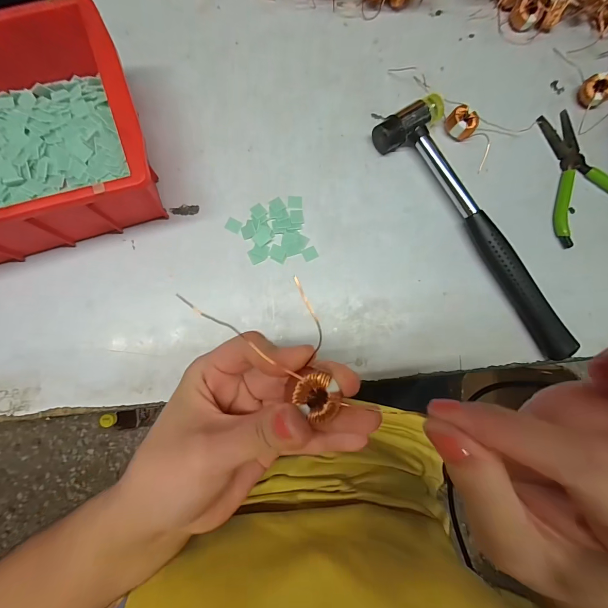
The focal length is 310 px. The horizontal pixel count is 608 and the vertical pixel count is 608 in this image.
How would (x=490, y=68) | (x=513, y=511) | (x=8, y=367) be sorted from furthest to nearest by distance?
(x=490, y=68)
(x=8, y=367)
(x=513, y=511)

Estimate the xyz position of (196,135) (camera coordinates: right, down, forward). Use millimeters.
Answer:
(-89, -138, 255)

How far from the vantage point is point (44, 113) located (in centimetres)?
23.5

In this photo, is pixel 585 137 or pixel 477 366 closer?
pixel 477 366

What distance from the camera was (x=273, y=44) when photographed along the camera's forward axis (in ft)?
0.89

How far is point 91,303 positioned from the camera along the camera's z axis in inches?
9.15

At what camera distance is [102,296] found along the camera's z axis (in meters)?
0.23

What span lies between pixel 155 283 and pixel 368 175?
0.20m

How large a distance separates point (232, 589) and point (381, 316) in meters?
0.20

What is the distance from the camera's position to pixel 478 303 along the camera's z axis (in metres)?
0.26

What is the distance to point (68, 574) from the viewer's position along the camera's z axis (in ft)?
0.53

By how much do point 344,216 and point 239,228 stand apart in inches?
3.46

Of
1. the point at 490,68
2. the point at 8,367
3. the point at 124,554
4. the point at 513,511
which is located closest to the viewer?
the point at 513,511

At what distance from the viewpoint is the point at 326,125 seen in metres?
0.27

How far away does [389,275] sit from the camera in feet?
0.84

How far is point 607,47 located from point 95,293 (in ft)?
1.67

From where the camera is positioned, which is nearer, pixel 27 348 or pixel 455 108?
pixel 27 348

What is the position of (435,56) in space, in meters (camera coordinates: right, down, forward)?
(0.120, -0.226, 0.283)

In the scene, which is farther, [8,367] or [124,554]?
[8,367]

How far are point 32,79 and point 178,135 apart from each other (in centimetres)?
10.4

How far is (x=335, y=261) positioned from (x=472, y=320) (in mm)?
123

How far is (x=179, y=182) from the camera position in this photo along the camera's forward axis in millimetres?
251

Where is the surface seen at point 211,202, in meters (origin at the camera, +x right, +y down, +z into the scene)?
(-0.075, -0.082, 0.251)
